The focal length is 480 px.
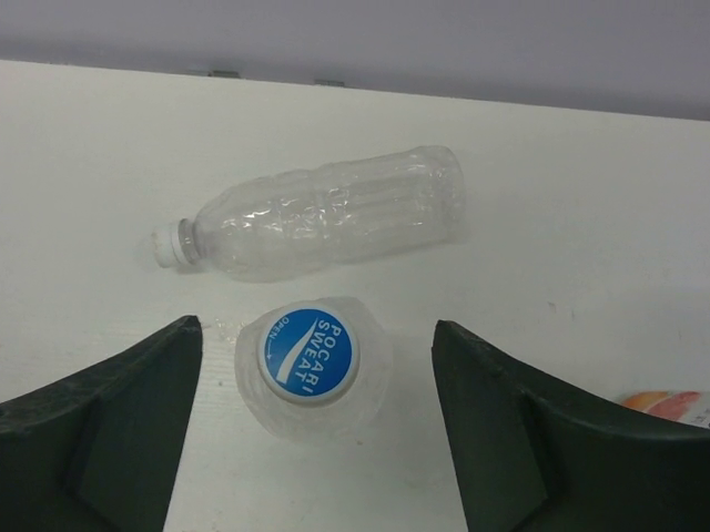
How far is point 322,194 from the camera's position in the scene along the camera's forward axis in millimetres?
323

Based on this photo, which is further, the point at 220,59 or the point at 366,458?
the point at 220,59

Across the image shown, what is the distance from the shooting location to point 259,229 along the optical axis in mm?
329

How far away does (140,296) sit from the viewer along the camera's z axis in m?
0.343

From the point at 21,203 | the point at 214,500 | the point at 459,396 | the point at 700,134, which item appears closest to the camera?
the point at 459,396

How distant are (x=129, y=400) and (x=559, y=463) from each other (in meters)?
0.076

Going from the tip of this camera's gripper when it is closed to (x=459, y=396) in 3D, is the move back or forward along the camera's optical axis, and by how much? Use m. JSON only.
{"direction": "back", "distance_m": 0.028}

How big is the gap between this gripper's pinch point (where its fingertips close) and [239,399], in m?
0.209

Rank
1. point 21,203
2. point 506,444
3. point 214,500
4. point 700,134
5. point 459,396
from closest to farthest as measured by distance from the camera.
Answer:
point 506,444
point 459,396
point 214,500
point 21,203
point 700,134

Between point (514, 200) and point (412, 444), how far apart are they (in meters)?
0.201

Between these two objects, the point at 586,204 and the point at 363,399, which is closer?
the point at 363,399

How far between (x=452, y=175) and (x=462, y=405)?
28.3 centimetres

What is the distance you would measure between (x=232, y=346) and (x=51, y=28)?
0.927 ft

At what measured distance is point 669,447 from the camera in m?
0.049

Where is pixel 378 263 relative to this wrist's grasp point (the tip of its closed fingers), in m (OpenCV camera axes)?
(0.029, -0.020, 0.214)

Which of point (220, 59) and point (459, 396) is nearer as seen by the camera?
point (459, 396)

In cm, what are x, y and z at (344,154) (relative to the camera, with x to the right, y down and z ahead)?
(-0.9, -8.8, 38.3)

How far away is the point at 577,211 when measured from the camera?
38.5 cm

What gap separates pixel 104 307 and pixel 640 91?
17.77 inches

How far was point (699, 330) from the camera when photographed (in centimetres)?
36.9

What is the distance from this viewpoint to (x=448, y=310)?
0.358 metres

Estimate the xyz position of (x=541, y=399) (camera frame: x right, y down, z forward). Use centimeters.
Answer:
(3.2, 2.3, 8.5)

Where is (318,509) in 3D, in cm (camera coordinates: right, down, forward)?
(-2.4, 16.2, 31.8)

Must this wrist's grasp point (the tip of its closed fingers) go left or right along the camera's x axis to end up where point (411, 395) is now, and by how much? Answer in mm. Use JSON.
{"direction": "right", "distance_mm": 51}

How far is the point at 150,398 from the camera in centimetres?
10.2

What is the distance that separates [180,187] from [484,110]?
0.830ft

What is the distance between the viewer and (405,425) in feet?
1.103
